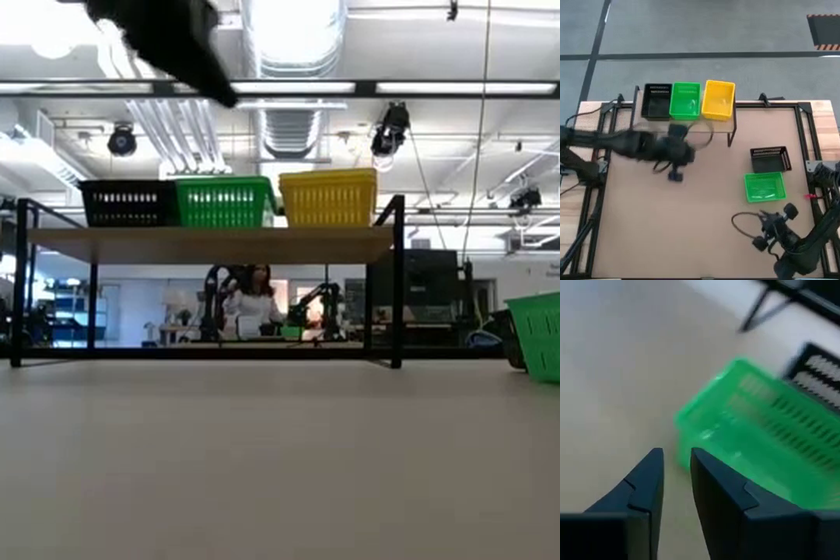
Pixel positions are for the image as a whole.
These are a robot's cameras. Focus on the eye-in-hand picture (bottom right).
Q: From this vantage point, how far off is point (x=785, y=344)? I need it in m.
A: 0.409
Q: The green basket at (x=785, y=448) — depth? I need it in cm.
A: 27.7
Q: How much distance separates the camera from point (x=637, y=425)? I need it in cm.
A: 23.4
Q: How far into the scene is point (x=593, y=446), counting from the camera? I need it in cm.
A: 20.7
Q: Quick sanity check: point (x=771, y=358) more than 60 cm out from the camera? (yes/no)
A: no
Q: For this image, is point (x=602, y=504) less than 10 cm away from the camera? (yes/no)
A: yes
